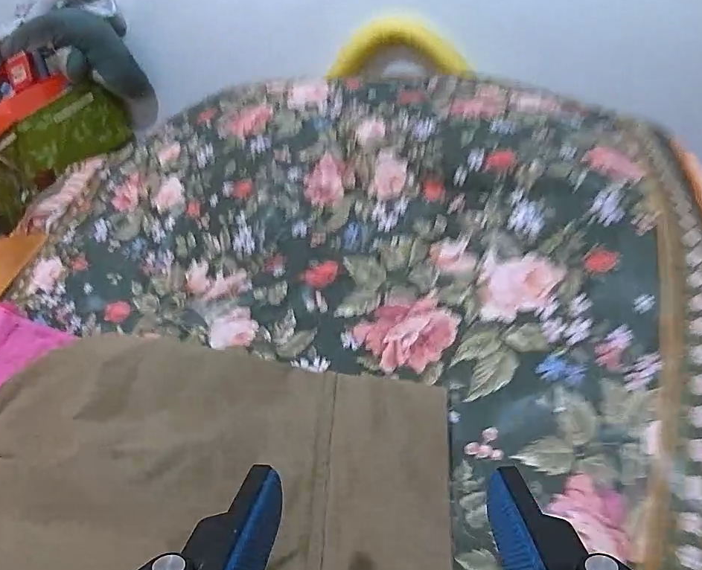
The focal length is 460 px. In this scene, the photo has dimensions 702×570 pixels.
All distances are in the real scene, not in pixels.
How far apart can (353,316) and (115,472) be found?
0.172 meters

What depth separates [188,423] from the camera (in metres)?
0.217

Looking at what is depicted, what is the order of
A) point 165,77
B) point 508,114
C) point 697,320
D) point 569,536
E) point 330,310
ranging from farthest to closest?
point 165,77
point 508,114
point 330,310
point 697,320
point 569,536

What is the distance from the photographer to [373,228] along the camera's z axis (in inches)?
14.86

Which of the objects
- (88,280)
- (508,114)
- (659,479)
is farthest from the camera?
(88,280)

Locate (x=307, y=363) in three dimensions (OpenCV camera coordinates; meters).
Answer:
(-0.025, 0.045, 0.262)

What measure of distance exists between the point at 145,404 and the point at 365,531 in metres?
0.133

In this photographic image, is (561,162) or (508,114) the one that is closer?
(561,162)

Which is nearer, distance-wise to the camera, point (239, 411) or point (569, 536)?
point (569, 536)

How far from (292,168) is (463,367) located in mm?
295

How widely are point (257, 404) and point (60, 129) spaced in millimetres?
1452

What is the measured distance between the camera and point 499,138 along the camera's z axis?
0.363 metres

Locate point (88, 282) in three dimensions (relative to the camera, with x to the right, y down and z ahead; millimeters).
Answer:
(-289, -14, 450)

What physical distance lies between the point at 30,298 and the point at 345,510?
454 mm

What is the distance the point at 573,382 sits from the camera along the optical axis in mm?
220

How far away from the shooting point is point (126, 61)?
4.168 feet

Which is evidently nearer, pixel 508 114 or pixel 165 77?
pixel 508 114

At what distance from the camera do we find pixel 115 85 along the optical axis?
1320 millimetres

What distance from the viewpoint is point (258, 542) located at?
0.087 meters

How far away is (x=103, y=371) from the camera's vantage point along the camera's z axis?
233mm

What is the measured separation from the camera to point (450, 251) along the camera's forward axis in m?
0.321

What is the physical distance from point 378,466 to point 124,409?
13.9 cm

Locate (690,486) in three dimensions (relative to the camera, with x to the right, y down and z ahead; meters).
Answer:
(0.156, 0.085, 0.153)
